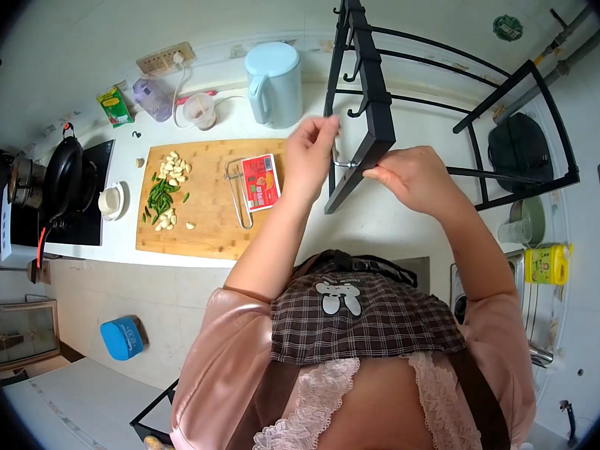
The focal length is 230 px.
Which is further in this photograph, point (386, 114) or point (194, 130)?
point (194, 130)

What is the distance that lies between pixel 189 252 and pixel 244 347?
0.463 meters

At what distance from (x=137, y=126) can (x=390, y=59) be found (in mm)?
925

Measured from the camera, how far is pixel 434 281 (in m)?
0.612

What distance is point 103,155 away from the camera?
61.8cm

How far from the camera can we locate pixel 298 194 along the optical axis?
28.1 centimetres

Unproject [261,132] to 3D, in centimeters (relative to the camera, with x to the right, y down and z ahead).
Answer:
(-11.7, -27.6, 64.3)

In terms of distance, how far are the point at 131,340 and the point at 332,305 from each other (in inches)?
58.53

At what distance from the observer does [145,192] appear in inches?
24.49

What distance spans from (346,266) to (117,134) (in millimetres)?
976

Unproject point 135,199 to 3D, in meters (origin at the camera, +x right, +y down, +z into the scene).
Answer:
(-0.560, -0.080, 0.633)

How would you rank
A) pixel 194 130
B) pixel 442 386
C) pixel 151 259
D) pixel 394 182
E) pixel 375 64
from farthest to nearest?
pixel 194 130 > pixel 151 259 > pixel 394 182 > pixel 375 64 > pixel 442 386

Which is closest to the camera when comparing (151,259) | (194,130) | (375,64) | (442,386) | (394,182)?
(442,386)

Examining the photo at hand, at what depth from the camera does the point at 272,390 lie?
169mm

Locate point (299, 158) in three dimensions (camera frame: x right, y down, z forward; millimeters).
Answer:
(-1, -81, 275)

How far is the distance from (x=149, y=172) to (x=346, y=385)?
77.6 cm

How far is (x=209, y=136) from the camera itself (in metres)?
0.676

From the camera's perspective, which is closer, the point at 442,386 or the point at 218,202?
the point at 442,386

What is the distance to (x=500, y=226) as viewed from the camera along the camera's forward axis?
61.7 cm

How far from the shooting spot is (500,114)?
646 mm

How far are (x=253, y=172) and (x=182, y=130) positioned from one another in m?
0.362

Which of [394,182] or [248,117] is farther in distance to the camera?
[248,117]

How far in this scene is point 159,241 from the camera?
60.4cm
